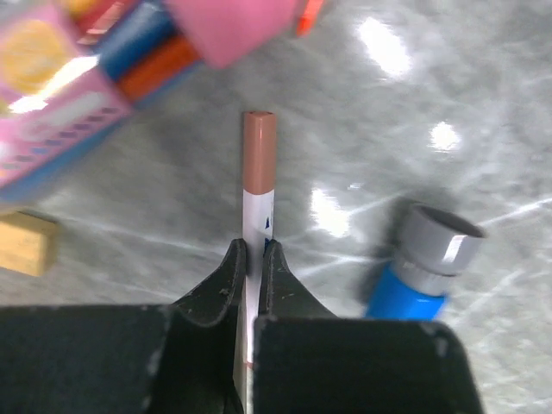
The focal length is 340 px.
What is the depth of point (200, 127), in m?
0.134
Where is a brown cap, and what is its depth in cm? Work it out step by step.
Position in the image: (260, 124)
Edge pixels: (260, 111), (260, 194)
Size in the image = 194 - 111 = 83 px
Physical size ~ 3.1 cm
Depth = focal length * physical size / size in the image = 340 * 3.1 / 83 = 12.7 cm
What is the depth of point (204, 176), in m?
0.141
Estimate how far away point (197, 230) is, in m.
0.150
